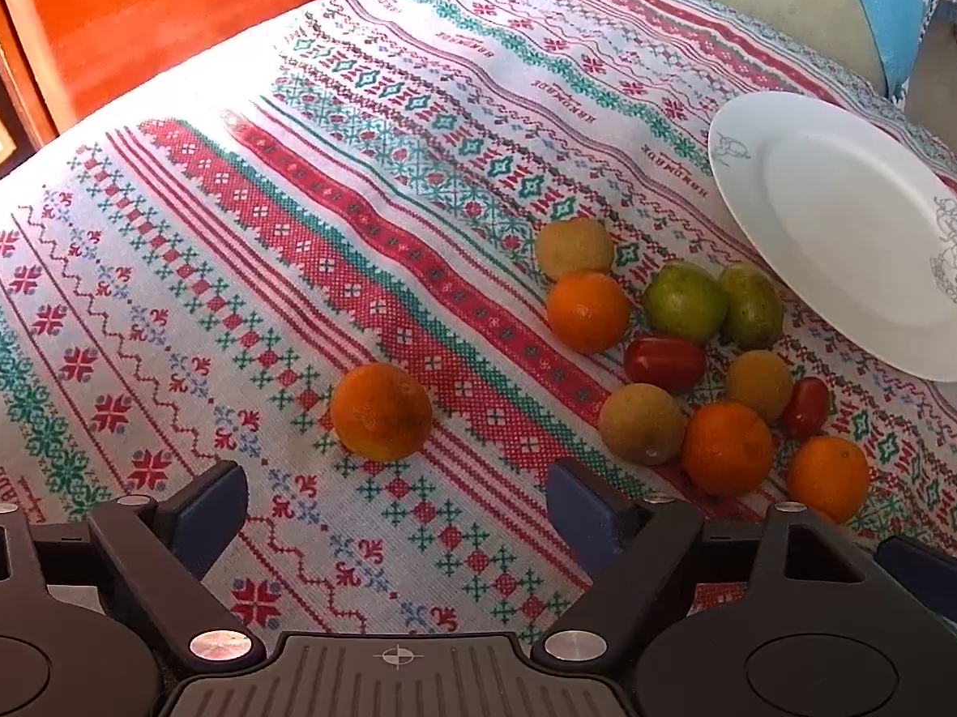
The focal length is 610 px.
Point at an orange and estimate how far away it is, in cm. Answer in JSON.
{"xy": [382, 416], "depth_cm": 17.1}
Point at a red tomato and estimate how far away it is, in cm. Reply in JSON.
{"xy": [666, 362], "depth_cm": 19.3}
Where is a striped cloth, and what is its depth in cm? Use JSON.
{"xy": [328, 194], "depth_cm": 25.1}
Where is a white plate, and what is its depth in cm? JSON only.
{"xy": [846, 215], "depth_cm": 25.0}
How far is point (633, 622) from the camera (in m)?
0.065
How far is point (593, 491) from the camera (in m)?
0.117
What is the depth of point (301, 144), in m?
0.268
